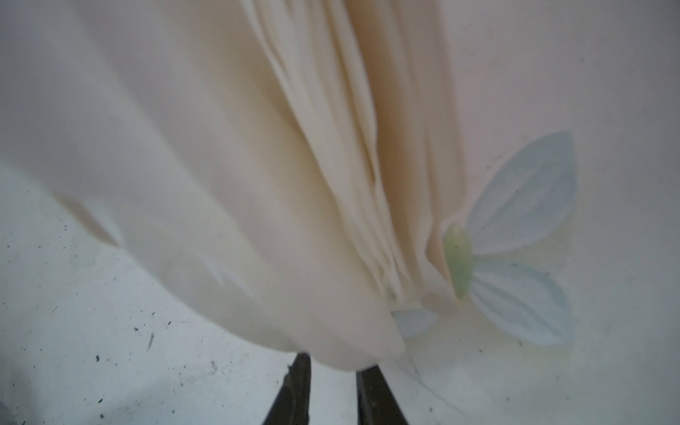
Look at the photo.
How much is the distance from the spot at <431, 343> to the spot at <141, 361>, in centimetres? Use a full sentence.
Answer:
The distance of the spot at <431, 343> from the spot at <141, 361> is about 17.9 cm.
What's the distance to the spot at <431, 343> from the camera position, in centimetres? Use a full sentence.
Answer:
The estimated depth of the spot at <431, 343> from the camera is 11.3 cm.
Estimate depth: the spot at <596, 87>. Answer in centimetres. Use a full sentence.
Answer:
The camera sees the spot at <596, 87> at a depth of 10.7 cm.
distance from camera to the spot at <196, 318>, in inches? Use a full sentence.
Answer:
In this image, the depth of the spot at <196, 318> is roughly 5.8 in.
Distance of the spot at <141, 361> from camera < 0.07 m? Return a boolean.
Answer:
False
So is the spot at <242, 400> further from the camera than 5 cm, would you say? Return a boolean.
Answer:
True
